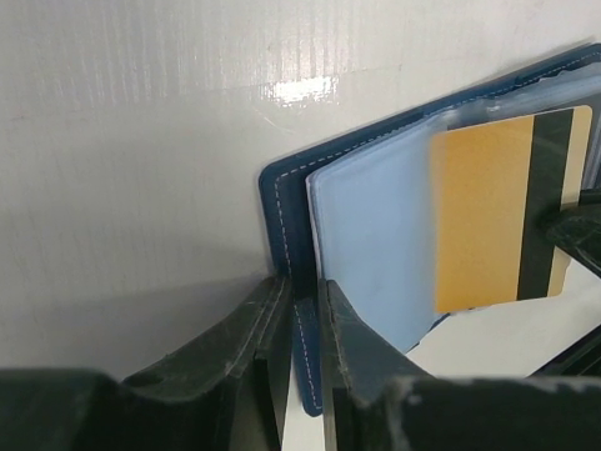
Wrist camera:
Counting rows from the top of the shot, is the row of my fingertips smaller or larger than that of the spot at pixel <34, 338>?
smaller
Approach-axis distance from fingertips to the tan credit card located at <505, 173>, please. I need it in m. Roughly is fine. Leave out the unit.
0.05
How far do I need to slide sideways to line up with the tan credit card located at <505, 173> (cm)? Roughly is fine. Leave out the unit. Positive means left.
-7
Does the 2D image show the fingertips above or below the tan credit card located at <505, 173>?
below
